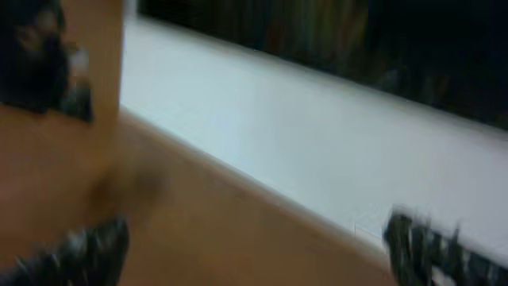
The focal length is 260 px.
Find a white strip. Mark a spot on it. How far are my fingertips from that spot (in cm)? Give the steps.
Where the fingertips would meet: at (251, 236), depth: about 9.5 cm
White strip: at (318, 143), depth: about 71.6 cm
Forward = object depth - fingertip depth = 71.6 - 9.5 = 62.1 cm
Right of the fingertips: about 18.6 cm
Down from the fingertips: about -3.1 cm
Distance = sqrt(forward^2 + right^2 + down^2) = sqrt(62.1^2 + 18.6^2 + (-3.1)^2) = 64.9 cm
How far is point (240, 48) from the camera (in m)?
0.783
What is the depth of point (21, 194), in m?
0.569
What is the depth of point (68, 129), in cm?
87.2
